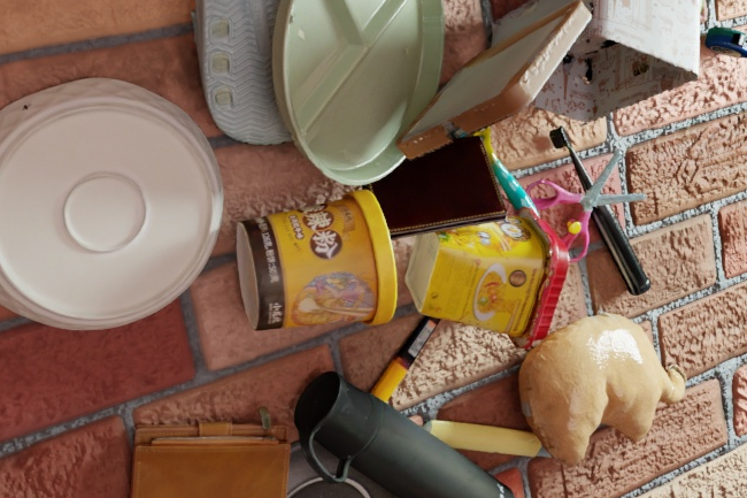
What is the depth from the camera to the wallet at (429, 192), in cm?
96.0
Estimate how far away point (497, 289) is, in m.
0.93
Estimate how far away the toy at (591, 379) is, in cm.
111.0
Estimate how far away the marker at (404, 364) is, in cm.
101.6
